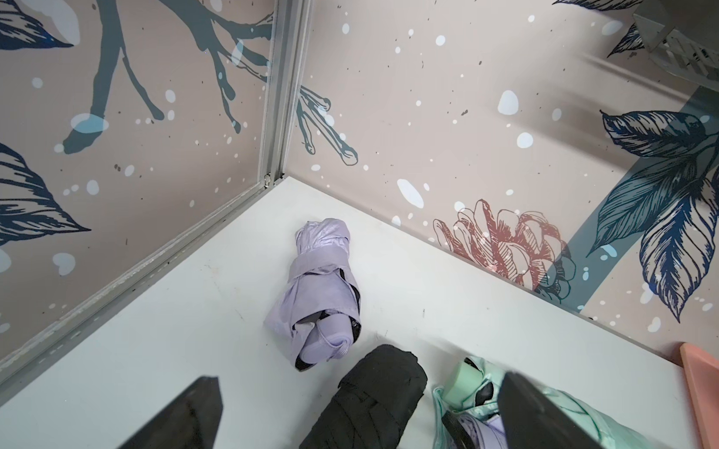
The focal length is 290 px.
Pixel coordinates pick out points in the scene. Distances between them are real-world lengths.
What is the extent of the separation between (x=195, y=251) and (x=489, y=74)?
0.469 meters

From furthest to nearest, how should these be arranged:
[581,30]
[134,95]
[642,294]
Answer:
[642,294], [581,30], [134,95]

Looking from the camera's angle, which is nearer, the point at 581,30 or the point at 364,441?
the point at 364,441

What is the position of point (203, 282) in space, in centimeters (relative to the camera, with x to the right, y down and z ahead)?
(-18.0, 6.3, 34.0)

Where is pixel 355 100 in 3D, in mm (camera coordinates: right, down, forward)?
(-7, -201, 504)

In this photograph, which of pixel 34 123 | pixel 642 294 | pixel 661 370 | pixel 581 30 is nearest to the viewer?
pixel 34 123

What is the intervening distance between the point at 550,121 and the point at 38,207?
24.00 inches

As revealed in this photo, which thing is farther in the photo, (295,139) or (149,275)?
(295,139)

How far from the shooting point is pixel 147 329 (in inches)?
11.23

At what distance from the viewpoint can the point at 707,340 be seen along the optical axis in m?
0.510

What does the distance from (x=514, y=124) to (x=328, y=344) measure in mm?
410

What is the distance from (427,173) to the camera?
1.725 feet

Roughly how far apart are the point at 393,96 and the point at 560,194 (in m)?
0.314

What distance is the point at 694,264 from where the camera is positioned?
1.540 feet

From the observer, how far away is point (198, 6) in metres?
0.319

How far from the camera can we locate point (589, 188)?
463 millimetres

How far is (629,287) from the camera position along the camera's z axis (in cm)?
51.1

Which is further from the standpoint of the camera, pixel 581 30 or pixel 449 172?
pixel 449 172

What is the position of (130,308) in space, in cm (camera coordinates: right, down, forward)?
(-22.9, 7.8, 29.5)

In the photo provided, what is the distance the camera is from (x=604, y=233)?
0.486 meters

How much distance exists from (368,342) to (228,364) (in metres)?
0.150

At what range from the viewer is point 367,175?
1.831ft

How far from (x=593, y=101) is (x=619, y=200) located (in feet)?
0.521
